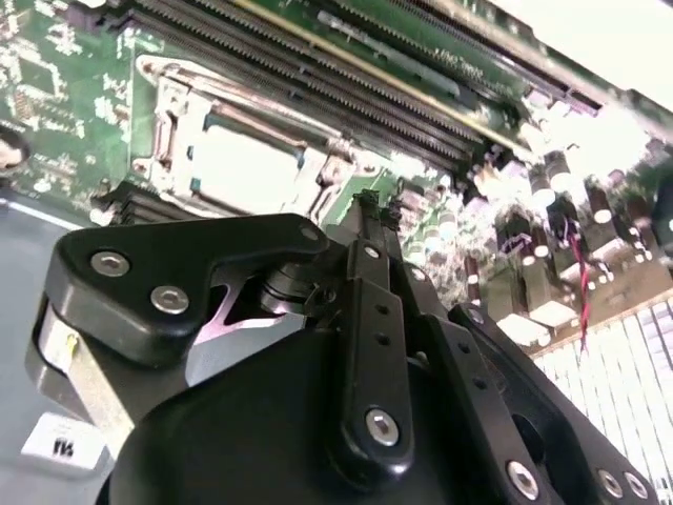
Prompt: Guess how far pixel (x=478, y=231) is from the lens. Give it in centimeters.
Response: 19.6 centimeters

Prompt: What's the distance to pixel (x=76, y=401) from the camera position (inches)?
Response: 3.1 inches

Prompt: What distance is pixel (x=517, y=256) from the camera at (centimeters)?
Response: 20.3 centimeters

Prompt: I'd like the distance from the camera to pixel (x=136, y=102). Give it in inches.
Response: 6.8 inches

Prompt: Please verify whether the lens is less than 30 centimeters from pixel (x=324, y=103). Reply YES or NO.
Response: YES

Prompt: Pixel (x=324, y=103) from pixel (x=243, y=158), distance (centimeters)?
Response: 4.2 centimeters

